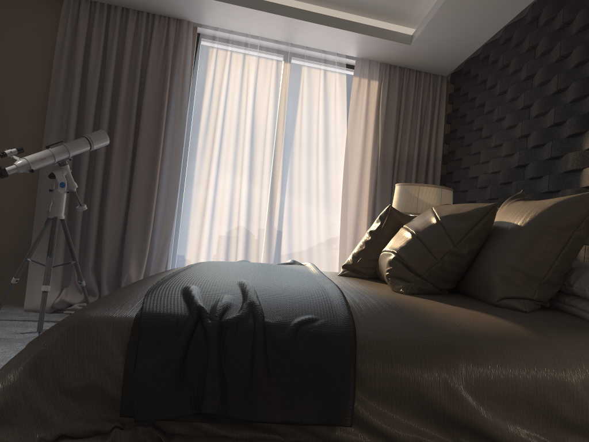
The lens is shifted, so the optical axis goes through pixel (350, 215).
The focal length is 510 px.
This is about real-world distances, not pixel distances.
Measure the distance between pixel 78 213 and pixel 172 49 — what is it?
1544 mm

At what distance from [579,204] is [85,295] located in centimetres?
336

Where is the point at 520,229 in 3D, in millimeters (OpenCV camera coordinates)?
(644, 51, 1915)

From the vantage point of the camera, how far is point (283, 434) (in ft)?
4.23

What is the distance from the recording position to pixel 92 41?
160 inches

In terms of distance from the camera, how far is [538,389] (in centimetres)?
139

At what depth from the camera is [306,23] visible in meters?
4.12

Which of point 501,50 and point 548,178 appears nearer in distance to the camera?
point 548,178

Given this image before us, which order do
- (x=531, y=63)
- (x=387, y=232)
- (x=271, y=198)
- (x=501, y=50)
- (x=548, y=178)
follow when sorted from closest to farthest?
(x=387, y=232) < (x=548, y=178) < (x=531, y=63) < (x=501, y=50) < (x=271, y=198)

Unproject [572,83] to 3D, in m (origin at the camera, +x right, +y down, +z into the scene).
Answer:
(1.25, -0.75, 2.86)

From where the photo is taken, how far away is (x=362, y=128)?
15.9 feet

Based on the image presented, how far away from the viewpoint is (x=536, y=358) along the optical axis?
142 centimetres

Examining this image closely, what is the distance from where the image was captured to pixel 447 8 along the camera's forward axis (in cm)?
360

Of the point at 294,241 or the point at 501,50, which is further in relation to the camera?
the point at 294,241

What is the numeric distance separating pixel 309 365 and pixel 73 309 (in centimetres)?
335

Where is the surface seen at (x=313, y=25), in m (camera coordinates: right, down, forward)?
(-0.30, -1.56, 4.14)

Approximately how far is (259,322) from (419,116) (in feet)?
13.0

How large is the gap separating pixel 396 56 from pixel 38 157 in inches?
119

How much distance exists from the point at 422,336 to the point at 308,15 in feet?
11.0

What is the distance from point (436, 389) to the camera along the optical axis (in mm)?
1338

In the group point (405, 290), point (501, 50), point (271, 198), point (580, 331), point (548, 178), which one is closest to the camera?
point (580, 331)

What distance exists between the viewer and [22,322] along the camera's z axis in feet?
11.4

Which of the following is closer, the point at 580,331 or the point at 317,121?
the point at 580,331
